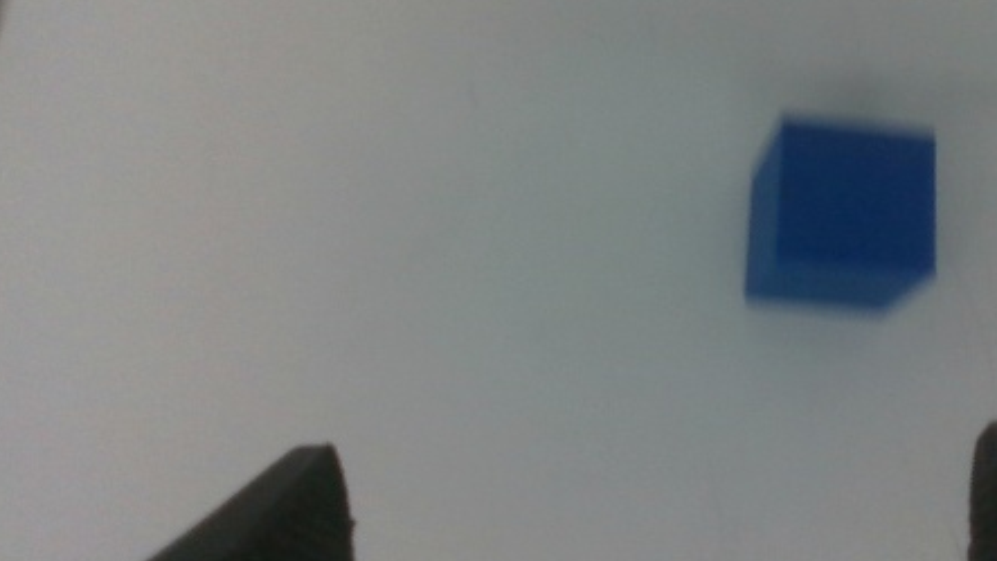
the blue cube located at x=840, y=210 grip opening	61 millimeters
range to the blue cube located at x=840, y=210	308 millimeters
